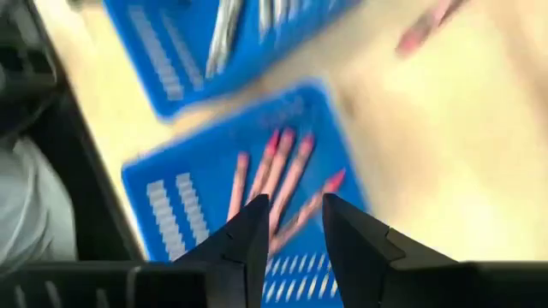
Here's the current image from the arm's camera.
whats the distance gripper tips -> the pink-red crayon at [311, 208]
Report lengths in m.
0.083 m.
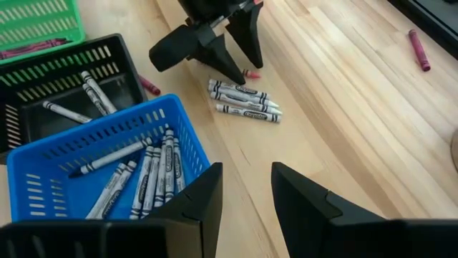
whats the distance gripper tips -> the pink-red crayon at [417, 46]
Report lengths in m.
0.406 m.
